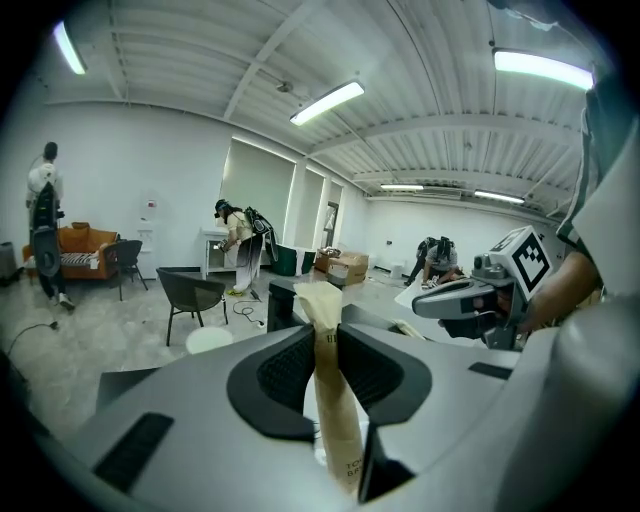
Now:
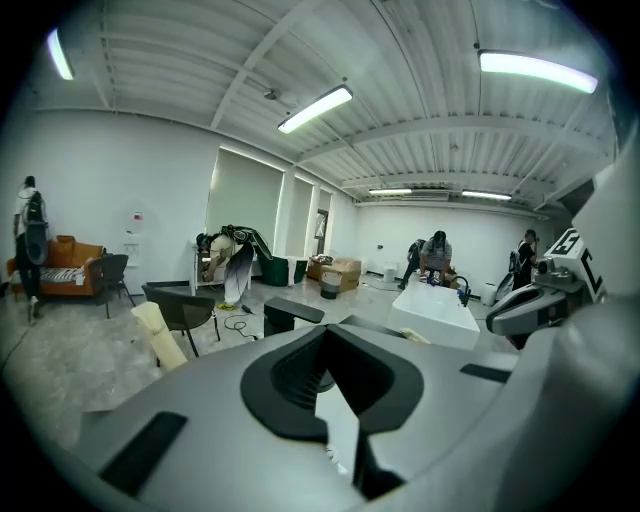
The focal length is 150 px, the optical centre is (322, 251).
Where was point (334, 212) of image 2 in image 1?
[344, 205]
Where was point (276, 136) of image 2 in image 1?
[288, 128]
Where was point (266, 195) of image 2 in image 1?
[277, 186]
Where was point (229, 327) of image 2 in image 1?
[237, 312]
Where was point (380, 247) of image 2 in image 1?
[389, 243]
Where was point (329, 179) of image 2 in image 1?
[341, 172]
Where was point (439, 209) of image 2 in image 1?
[451, 208]
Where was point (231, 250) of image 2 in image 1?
[241, 238]
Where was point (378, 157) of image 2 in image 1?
[391, 152]
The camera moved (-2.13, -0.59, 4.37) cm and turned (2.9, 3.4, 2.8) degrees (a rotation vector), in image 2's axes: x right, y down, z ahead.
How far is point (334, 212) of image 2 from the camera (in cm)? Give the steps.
Same point in image 1: (344, 205)
Lens distortion: small
Without the rotation = (344, 205) rotated by (-2.9, -3.4, -2.8) degrees = (333, 213)
Parallax in x = 333 − 334 = -1 px, too small to triangulate
Estimated depth ≈ 473.9 cm
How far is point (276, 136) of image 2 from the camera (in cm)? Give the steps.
Same point in image 1: (288, 128)
Lens distortion: too large to triangulate
Estimated depth ≈ 242.4 cm
